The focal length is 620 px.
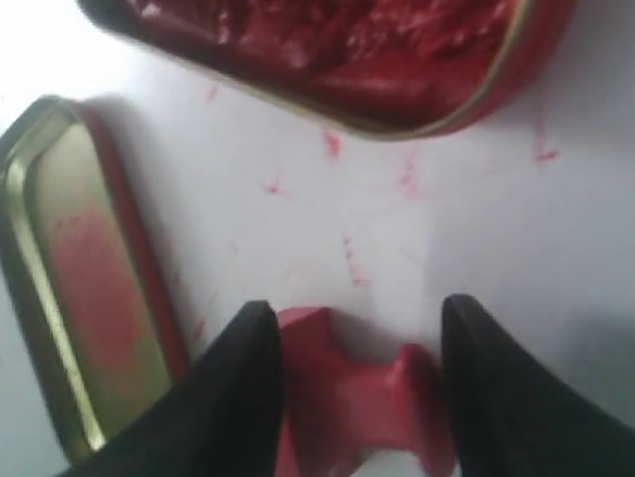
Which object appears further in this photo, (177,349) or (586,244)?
(177,349)

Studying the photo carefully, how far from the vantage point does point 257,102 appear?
0.516 feet

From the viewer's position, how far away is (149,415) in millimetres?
81

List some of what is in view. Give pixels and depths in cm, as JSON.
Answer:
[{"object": "red stamp", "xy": [353, 412], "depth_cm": 12.5}, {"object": "gold lid", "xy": [58, 286], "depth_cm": 24.2}]

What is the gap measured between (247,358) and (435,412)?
37mm

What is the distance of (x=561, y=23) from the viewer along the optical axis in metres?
0.11

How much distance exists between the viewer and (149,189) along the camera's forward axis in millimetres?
192

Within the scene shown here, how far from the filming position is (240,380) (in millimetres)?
89

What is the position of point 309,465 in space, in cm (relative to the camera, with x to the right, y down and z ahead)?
(-0.1, 4.4, 12.6)

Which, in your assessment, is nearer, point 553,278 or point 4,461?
point 553,278

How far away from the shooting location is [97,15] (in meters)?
0.17

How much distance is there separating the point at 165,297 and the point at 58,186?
0.223ft

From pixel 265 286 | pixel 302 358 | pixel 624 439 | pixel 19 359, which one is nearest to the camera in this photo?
pixel 624 439

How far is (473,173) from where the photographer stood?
12.3 centimetres

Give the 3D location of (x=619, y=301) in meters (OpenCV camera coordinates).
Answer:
(0.054, 0.011, 0.110)

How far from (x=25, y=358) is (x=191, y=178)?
0.467ft

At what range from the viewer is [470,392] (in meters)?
0.08
